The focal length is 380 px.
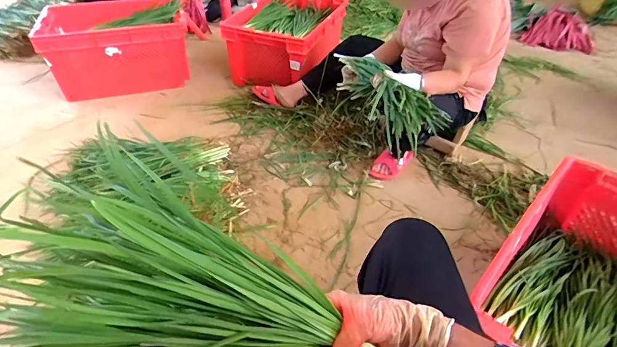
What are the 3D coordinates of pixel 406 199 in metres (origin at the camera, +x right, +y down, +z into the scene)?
(0.339, 0.089, 1.305)

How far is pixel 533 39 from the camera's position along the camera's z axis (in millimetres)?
2123

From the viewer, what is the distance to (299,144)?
154.5cm

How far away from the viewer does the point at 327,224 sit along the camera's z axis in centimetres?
121.1

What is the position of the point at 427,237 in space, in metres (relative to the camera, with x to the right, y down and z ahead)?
(0.201, 0.108, 0.634)

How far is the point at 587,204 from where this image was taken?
95.3 centimetres

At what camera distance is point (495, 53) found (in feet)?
3.962

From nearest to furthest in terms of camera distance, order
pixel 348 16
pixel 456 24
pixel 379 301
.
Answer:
pixel 379 301 → pixel 456 24 → pixel 348 16

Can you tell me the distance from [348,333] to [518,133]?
147.8cm

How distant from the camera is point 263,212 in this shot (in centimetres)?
125.2

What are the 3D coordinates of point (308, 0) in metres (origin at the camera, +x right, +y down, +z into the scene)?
(-0.002, -0.996, 2.165)

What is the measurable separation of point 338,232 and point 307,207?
5.62 inches

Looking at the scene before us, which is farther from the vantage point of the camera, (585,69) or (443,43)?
(585,69)

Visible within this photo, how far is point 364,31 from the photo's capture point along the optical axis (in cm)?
258.1

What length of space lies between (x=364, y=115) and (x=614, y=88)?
1300 millimetres

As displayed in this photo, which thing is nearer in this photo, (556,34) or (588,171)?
(588,171)

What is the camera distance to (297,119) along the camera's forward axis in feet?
5.454

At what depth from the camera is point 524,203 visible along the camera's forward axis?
4.097 feet

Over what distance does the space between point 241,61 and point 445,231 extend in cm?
123.6

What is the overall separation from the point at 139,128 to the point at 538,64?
6.664 ft

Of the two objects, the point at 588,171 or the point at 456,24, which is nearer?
the point at 588,171

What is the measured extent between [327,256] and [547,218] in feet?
2.026

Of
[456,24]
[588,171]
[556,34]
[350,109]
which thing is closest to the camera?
[588,171]
